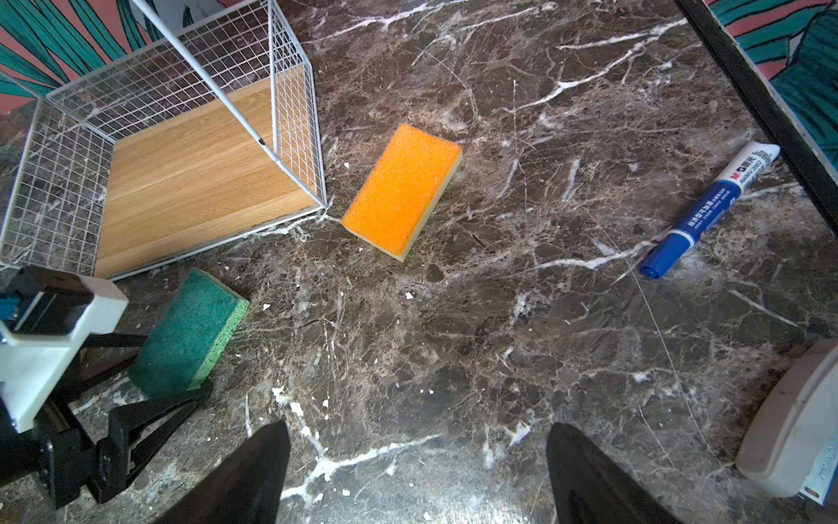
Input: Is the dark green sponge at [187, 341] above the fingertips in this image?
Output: yes
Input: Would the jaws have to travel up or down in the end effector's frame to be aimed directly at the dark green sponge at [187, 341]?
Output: down
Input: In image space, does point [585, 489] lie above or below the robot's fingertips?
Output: below
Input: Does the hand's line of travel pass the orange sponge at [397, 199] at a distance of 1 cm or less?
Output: no
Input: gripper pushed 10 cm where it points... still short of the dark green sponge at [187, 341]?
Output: yes
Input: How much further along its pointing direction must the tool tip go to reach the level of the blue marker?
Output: 16.9 cm
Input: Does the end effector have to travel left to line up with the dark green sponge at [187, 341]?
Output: yes
